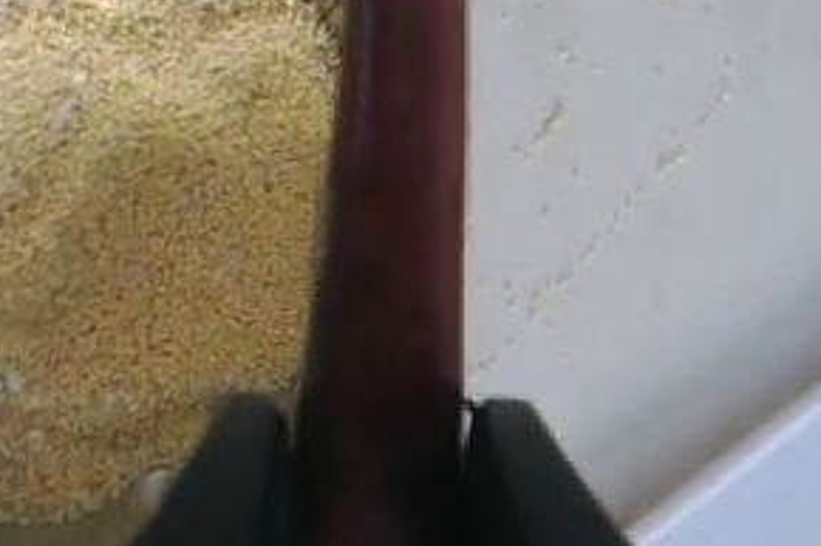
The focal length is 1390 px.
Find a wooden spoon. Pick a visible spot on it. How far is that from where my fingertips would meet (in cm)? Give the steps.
Where the fingertips would meet: pixel (375, 502), depth: about 12.0 cm
Wooden spoon: pixel (377, 437), depth: about 10.5 cm
Ahead = object depth - fingertip depth = 10.5 - 12.0 = -1.5 cm
Right of the fingertips: about 0.0 cm
Down from the fingertips: about -0.9 cm
Distance = sqrt(ahead^2 + right^2 + down^2) = sqrt((-1.5)^2 + 0.0^2 + (-0.9)^2) = 1.7 cm
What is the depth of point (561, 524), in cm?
9.4
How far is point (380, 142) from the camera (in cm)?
10.7
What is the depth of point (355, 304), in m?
0.107
